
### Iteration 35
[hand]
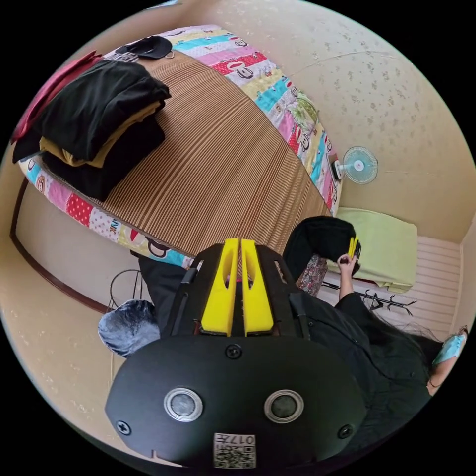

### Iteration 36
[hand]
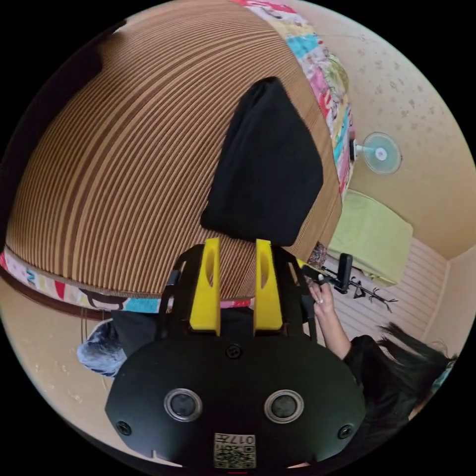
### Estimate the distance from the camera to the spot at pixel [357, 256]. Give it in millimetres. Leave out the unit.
1735

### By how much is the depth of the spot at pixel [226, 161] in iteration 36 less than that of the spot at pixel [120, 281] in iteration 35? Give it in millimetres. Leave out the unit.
752

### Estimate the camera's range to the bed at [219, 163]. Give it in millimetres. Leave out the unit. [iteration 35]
590

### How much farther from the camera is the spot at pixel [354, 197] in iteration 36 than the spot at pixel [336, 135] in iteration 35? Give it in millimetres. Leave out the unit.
726

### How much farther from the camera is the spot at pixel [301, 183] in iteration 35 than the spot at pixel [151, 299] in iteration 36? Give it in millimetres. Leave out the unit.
693

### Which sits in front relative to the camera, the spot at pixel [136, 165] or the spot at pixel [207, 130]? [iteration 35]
spot at pixel [136, 165]

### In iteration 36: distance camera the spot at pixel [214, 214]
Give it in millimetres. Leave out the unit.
295

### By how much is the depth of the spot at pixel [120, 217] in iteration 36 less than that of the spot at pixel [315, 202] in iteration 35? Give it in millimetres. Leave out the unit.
924

